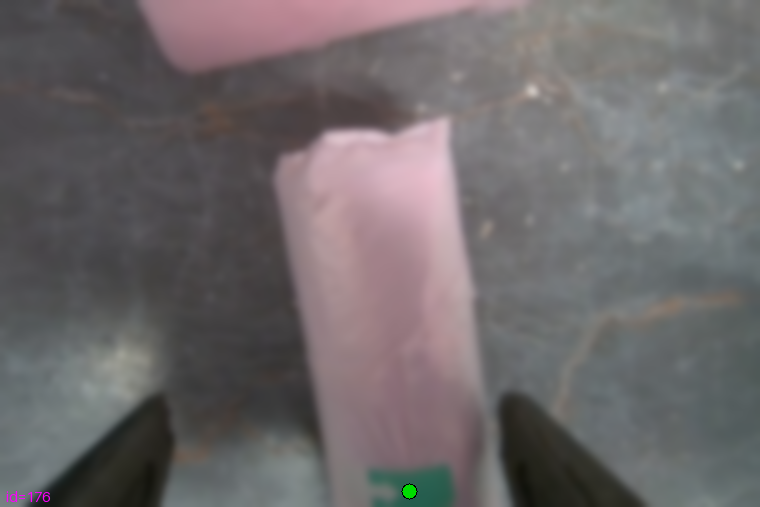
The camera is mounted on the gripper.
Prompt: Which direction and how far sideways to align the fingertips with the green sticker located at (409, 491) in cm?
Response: 1.9 cm to the right.

